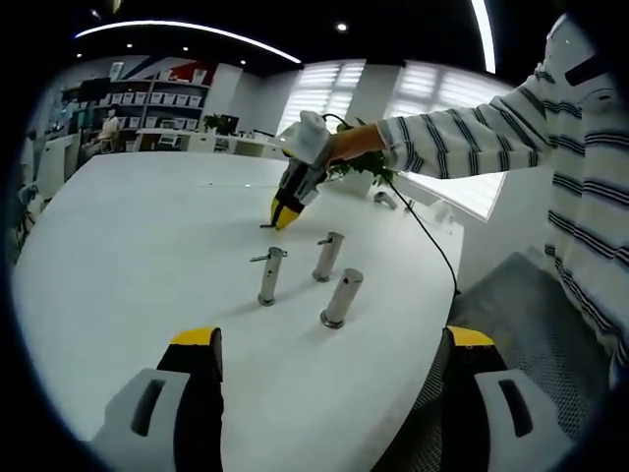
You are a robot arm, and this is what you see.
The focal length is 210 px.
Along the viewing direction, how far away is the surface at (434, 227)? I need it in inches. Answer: 38
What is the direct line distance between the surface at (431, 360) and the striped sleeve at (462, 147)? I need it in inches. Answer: 12
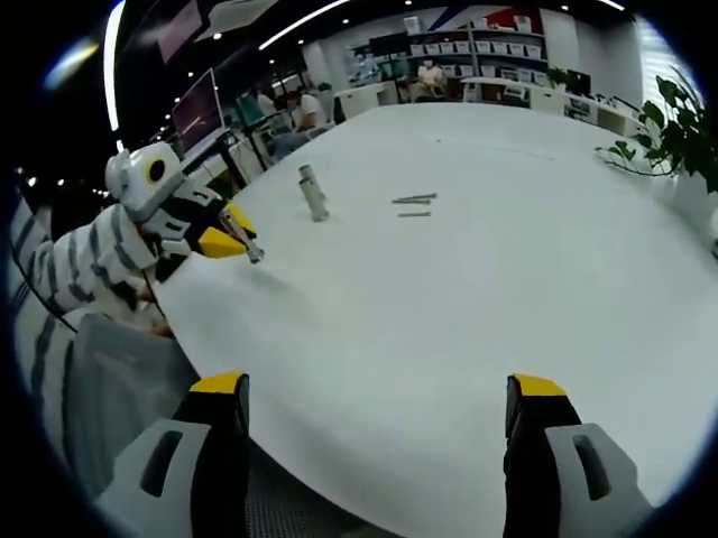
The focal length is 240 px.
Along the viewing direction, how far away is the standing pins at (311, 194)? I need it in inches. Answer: 12
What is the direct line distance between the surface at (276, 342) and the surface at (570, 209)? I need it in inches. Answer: 16
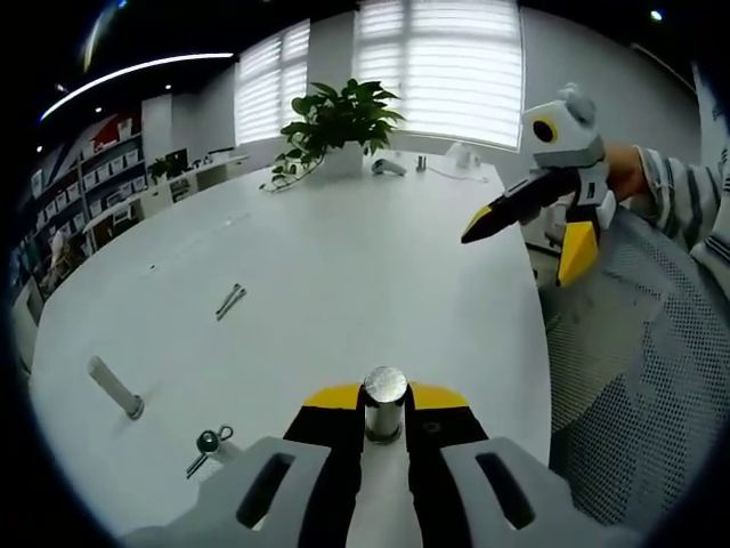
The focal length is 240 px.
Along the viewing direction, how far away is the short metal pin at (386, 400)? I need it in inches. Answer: 4
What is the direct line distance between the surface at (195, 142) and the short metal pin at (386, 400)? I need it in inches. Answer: 232
